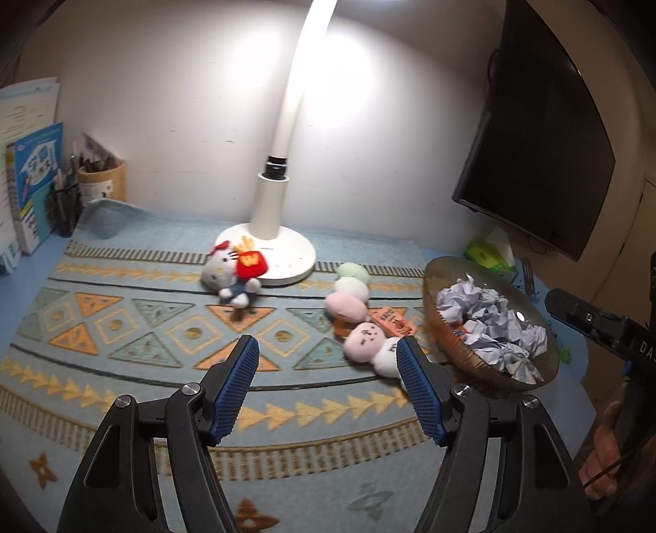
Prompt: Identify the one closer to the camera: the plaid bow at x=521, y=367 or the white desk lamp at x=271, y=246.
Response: The plaid bow.

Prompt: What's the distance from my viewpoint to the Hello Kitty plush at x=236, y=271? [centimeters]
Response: Roughly 27.3 centimeters.

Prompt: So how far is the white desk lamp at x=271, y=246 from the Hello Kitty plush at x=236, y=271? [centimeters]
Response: Roughly 11.1 centimeters.

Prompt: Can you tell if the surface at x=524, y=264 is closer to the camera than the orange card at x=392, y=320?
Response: No.

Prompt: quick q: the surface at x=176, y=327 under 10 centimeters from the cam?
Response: No.

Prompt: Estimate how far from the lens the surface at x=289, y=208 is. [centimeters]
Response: Roughly 44.1 centimeters.

